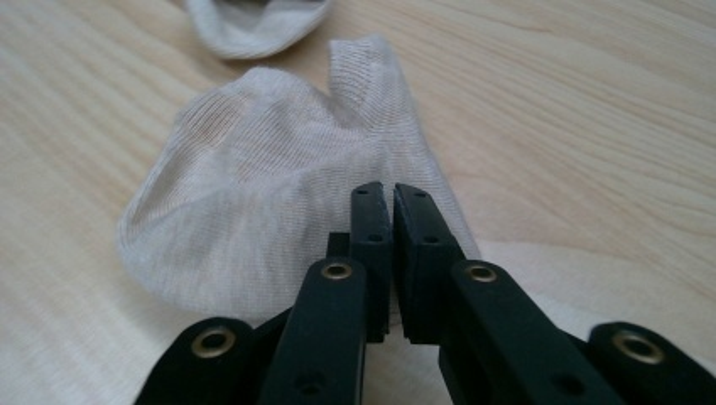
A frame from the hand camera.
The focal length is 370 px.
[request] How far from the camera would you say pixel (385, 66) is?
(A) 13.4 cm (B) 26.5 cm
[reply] (A) 13.4 cm
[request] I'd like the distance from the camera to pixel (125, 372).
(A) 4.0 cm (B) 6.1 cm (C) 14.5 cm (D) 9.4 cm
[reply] (D) 9.4 cm
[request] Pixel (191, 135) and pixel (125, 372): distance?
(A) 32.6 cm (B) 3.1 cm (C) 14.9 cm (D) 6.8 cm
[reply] (D) 6.8 cm
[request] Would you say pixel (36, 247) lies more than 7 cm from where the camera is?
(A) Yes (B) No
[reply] (A) Yes
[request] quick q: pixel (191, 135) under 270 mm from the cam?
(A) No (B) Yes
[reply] (B) Yes
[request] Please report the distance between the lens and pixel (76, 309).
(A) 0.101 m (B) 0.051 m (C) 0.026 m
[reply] (A) 0.101 m
